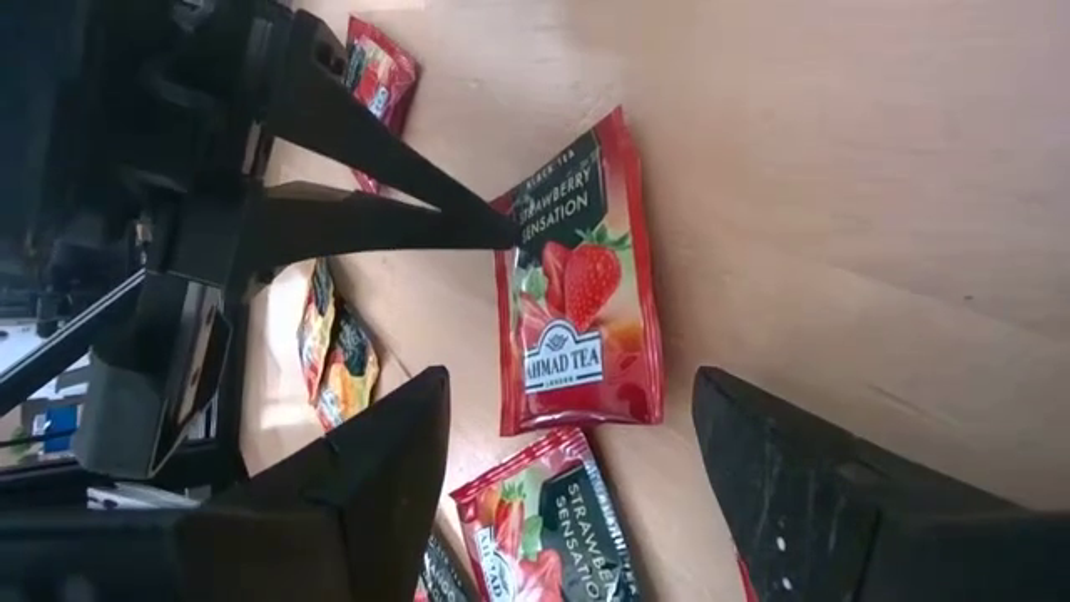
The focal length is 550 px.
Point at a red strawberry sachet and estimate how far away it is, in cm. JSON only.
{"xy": [577, 315], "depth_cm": 14.4}
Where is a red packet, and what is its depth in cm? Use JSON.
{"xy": [385, 69], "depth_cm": 23.8}
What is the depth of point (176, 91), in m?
0.120
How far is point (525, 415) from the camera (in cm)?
16.0
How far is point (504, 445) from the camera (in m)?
0.177
